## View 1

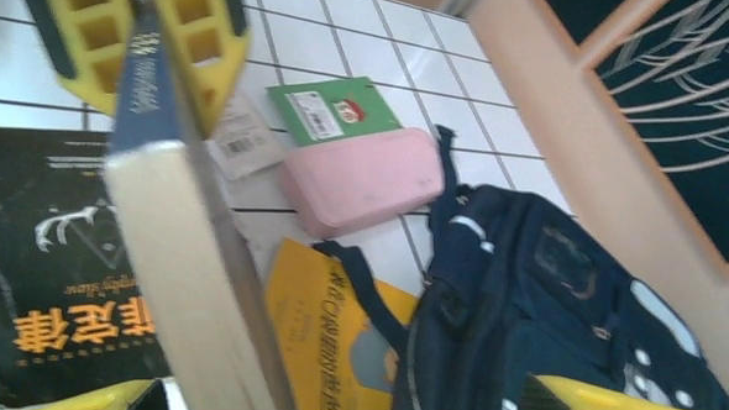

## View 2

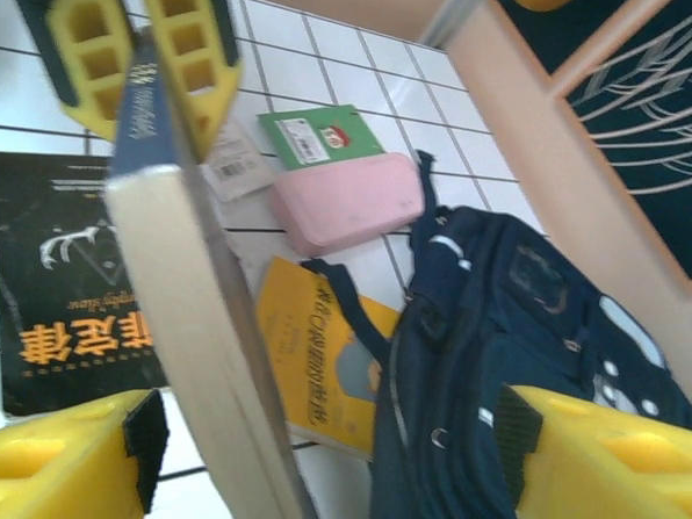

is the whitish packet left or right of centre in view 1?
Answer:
Left
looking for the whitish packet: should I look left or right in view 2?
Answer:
Left
